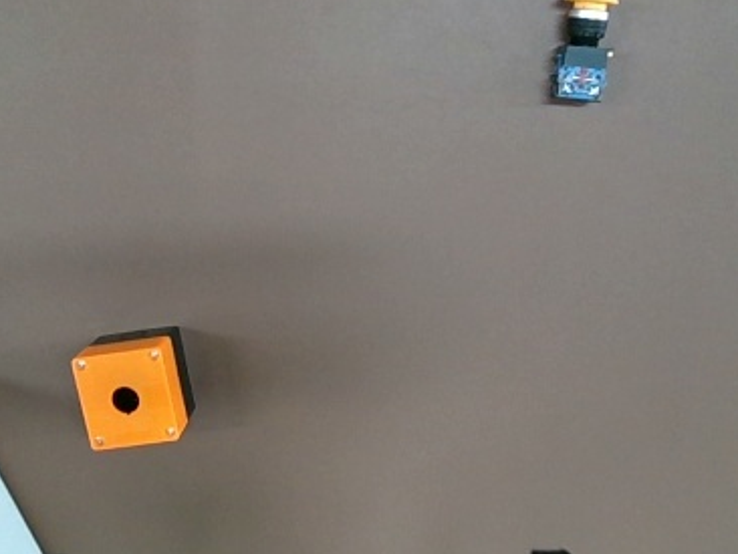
Find the distance between the spot at pixel 656,234 and the camera.
Options: 63.6 centimetres | 20.3 centimetres | 11.5 centimetres | 36.0 centimetres
63.6 centimetres
Find the distance between the spot at pixel 704,218 and the camera.
Options: 16.4 centimetres | 63.3 centimetres | 32.2 centimetres
63.3 centimetres
Find the distance between the spot at pixel 640,27 and the camera.
Options: 40.8 centimetres | 60.1 centimetres
60.1 centimetres
Find the distance between the spot at pixel 698,450 and the camera.
Options: 302.0 centimetres | 67.6 centimetres | 142.9 centimetres | 638.2 centimetres
67.6 centimetres
